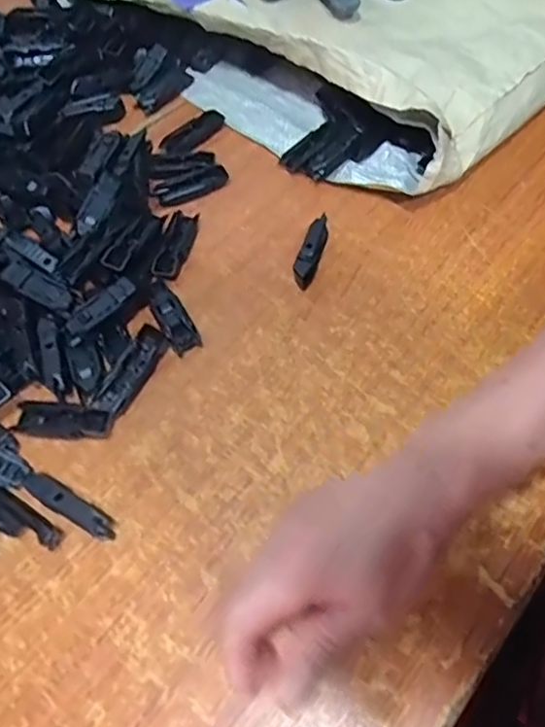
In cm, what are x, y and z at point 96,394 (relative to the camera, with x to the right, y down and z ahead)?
(-12.2, 1.9, 44.5)

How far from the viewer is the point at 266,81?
1.978 ft

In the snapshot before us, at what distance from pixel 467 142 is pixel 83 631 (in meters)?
0.451

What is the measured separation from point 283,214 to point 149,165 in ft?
0.431

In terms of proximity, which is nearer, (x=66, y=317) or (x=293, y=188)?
(x=66, y=317)

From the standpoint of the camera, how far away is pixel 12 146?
1.782ft

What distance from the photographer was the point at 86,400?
1.461 feet

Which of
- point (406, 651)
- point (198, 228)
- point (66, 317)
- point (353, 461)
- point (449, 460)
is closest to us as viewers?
point (449, 460)

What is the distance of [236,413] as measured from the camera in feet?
1.441

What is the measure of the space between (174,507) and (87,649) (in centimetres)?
8.7

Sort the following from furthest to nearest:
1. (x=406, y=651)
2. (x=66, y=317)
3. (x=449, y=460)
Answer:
1. (x=66, y=317)
2. (x=406, y=651)
3. (x=449, y=460)

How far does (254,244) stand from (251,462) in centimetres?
18.8

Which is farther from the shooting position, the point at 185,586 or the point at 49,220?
the point at 49,220

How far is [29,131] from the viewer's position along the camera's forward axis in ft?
1.803

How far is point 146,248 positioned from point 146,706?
30.7cm

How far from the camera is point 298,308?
47.1 centimetres

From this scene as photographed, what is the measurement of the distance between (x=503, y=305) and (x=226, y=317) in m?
0.218

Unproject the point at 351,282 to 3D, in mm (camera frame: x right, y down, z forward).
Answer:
(65, -67, 482)

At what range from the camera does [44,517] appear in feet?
1.363

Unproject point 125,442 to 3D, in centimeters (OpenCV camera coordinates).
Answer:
(-9.9, 5.2, 43.7)

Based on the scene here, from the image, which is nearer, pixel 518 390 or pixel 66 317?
pixel 518 390

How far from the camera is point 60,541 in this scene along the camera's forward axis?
0.411 m

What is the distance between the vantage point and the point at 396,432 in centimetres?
41.8
